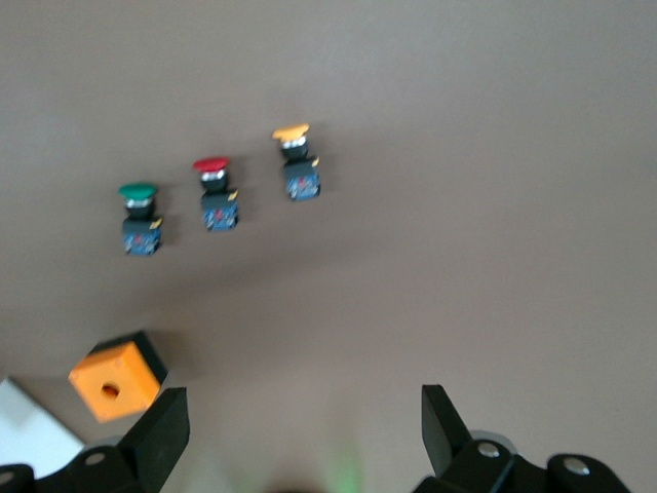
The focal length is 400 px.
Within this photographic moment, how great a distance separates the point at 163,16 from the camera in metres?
0.40

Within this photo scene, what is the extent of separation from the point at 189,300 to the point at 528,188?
0.44 m

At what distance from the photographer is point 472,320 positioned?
21.11 inches

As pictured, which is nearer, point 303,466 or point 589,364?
point 589,364

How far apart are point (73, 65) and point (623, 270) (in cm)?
69.7

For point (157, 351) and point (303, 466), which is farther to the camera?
point (303, 466)

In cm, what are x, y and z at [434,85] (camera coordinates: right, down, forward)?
(11.3, -17.6, 42.8)

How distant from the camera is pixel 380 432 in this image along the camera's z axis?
0.60 m

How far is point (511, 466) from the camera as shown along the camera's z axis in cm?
9.8

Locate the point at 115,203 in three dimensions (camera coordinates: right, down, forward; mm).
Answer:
(-254, -52, 467)

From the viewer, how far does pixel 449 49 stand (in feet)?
1.36

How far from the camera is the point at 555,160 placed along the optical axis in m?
0.46

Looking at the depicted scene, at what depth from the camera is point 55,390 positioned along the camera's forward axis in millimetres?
561

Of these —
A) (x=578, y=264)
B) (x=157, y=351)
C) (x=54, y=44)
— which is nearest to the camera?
(x=54, y=44)

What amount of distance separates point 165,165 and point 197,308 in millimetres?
186

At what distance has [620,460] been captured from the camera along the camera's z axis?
638 mm

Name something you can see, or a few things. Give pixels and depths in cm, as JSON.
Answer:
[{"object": "yellow button", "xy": [295, 163], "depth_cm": 43.5}]

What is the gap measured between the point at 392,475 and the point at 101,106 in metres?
0.66
